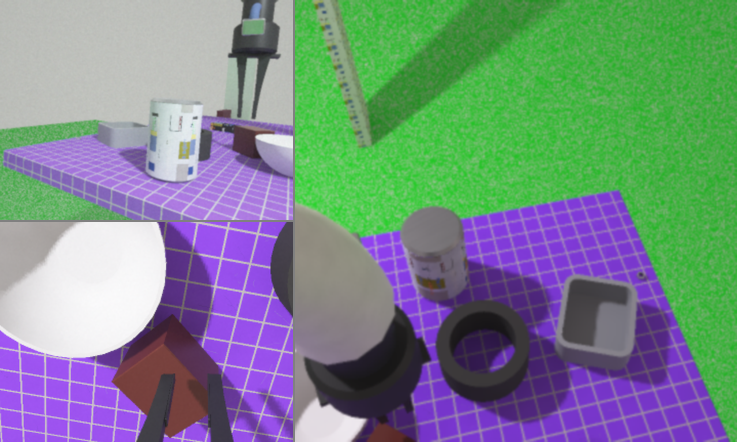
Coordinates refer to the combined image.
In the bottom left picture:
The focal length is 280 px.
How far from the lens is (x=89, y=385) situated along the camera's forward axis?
0.28 m

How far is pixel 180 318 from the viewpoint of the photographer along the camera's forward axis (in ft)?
0.76

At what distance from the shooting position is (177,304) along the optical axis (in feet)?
0.75

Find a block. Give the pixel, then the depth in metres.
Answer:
(168, 357), 0.185 metres

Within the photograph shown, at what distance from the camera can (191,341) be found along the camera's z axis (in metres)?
0.23

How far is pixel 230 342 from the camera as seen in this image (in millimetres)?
232

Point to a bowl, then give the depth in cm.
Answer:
[57,247], 22.4 cm

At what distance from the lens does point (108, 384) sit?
274mm
